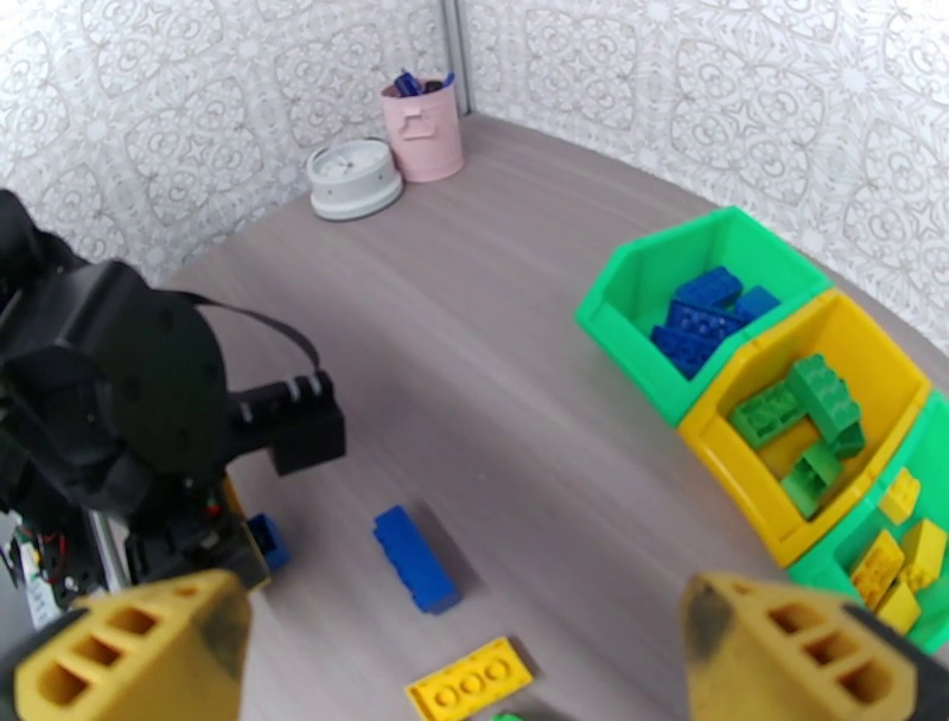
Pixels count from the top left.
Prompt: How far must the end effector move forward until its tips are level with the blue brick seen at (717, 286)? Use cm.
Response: 31.9

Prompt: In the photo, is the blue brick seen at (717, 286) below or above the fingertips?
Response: above

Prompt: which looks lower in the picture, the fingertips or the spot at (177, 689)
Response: the spot at (177, 689)

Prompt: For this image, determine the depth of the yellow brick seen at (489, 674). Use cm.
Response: 23.4

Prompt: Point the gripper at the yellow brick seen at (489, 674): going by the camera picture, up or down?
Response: down

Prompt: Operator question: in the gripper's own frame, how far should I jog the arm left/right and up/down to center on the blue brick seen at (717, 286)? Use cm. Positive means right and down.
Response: [21.4, 3.2]

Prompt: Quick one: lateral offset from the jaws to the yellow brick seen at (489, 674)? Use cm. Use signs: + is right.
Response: 0.9

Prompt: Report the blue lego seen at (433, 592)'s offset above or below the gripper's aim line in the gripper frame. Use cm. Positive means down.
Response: 13.9

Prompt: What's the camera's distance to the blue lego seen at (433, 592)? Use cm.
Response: 24.9

